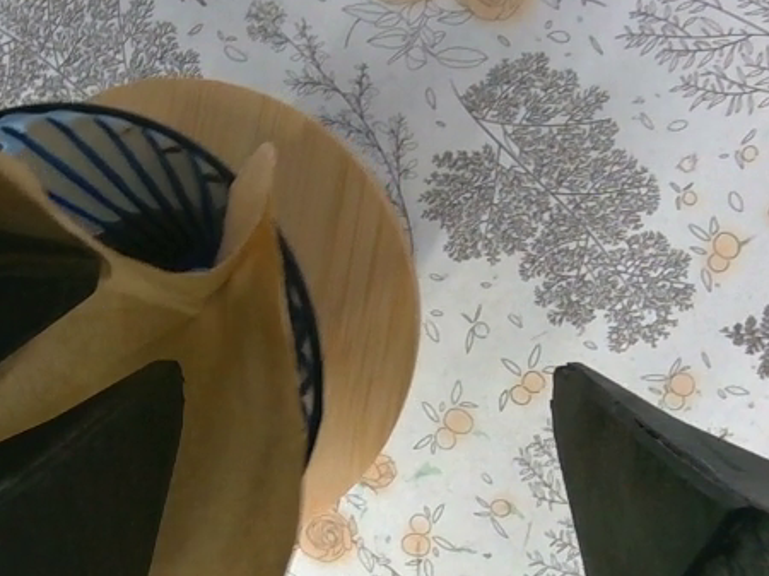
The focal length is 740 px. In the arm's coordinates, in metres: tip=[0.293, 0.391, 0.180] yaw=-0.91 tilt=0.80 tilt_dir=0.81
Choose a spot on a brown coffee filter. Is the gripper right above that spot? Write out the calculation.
Brown coffee filter: at (224, 479)
Spot straight below the gripper: (385, 352)
Offset right in the picture: about -0.020 m
Offset up in the picture: about -0.012 m
Picture right, in the arm's axes = (cos(yaw), sin(yaw)) = (cos(-0.91), sin(-0.91)) = (0.614, -0.790)
Picture up, in the arm's axes = (-sin(yaw), cos(yaw)) = (0.790, 0.614)
Move = offset right * picture right + offset up * picture up = -0.020 * (0.614, -0.790) + (-0.012) * (0.790, 0.614) = (-0.022, 0.008) m
Goal = tip + move = (0.293, 0.391) + (-0.022, 0.008) = (0.271, 0.399) m
Distance to move = sqrt((-0.022)^2 + 0.008^2) = 0.023 m
Lined up (within 0.02 m)? 0.023 >= 0.02, so no
